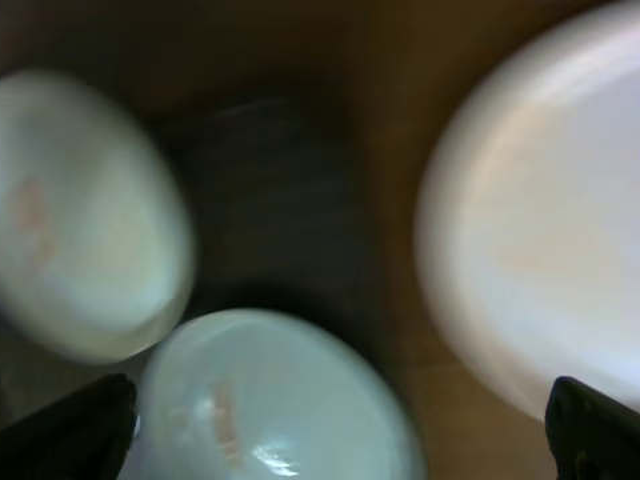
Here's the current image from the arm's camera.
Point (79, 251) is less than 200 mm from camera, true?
No.
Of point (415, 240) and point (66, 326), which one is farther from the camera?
Point (66, 326) is farther.
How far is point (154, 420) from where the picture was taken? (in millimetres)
About 335 mm.
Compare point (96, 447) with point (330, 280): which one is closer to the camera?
Point (96, 447), I think.
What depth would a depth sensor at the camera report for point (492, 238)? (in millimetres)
Somewhere near 203 mm.
